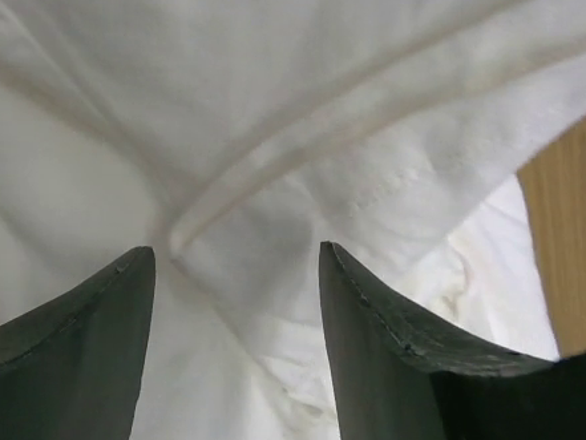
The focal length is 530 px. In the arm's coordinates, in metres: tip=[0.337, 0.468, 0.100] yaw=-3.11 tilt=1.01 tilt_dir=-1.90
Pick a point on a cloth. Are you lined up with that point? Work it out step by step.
Cloth: at (364, 59)
Spot straight below the gripper: (172, 246)
Error right in the picture: about 0.031 m
Error up in the picture: about 0.055 m
Picture right, in the arm's axes = (cos(yaw), sin(yaw)) = (cos(-3.11), sin(-3.11)) = (-1.000, -0.032)
Picture up, in the arm's axes = (-sin(yaw), cos(yaw)) = (0.032, -1.000)
Move = error right * picture right + error up * picture up = 0.031 * (-1.000, -0.032) + 0.055 * (0.032, -1.000) = (-0.029, -0.056) m
New position = tip + move = (0.337, 0.468) + (-0.029, -0.056) = (0.308, 0.412) m
Distance to move = sqrt((-0.029)^2 + (-0.056)^2) = 0.063 m
Lined up (within 0.02 m)? 0.063 >= 0.02, so no
